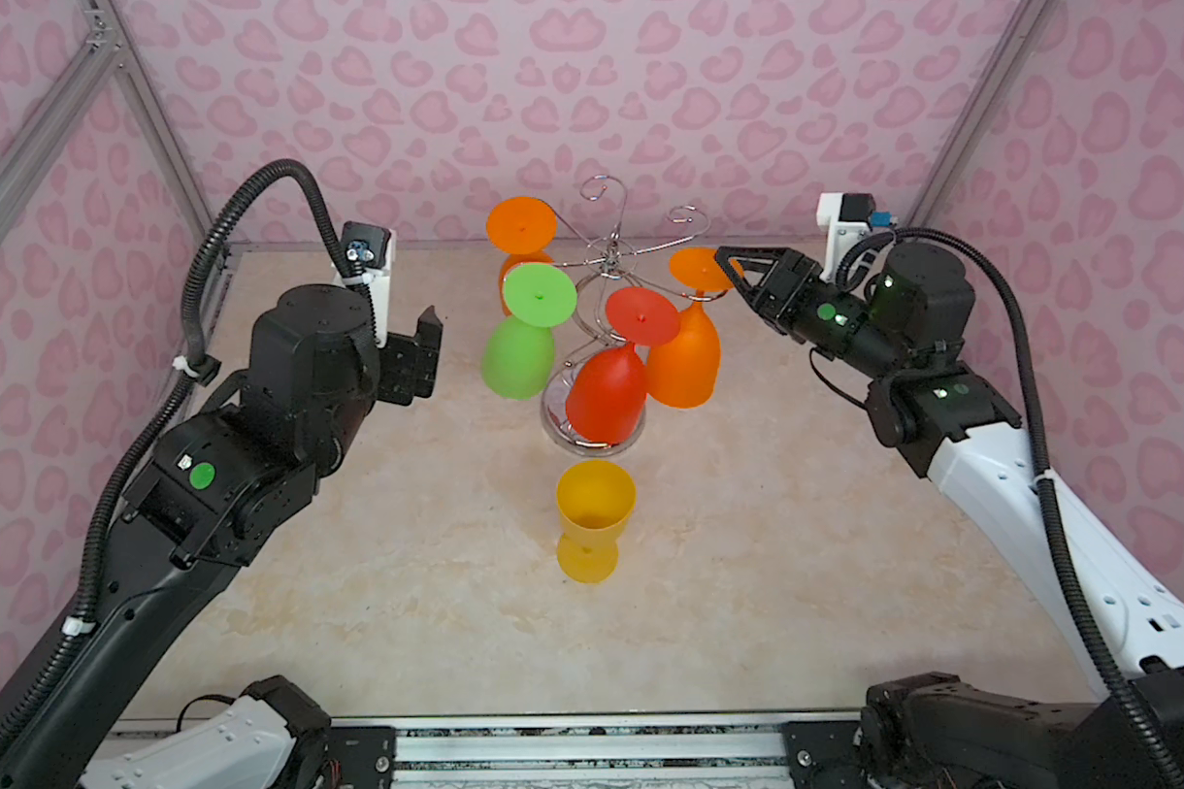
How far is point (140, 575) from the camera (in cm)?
40.3
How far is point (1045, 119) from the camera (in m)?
0.95
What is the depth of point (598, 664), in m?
0.82
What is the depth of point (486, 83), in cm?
103.4
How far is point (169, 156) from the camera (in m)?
1.09
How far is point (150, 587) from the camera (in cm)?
39.8
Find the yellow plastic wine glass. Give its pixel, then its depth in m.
(597, 497), 0.820 m
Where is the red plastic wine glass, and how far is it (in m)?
(608, 387), 0.765 m
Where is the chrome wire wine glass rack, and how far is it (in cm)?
(610, 267), 77.4 cm
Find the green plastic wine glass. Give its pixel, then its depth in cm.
(517, 351), 79.4 cm
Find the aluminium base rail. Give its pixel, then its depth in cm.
(369, 781), 73.8 cm
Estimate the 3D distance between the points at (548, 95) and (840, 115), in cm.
43.5
